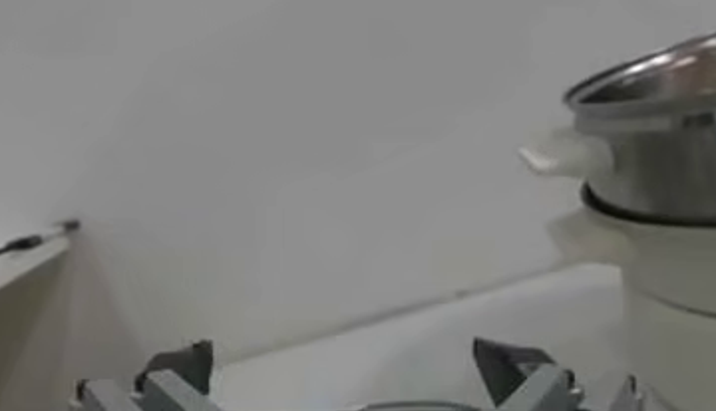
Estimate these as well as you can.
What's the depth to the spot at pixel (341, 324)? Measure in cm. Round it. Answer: 77 centimeters
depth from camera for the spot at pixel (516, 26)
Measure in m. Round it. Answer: 0.71 meters
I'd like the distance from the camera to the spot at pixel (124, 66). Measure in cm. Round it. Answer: 71 centimeters
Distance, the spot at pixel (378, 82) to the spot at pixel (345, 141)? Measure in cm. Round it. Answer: 8 centimeters
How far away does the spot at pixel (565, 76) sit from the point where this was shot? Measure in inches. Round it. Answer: 28 inches
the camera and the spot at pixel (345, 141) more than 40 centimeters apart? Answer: Yes
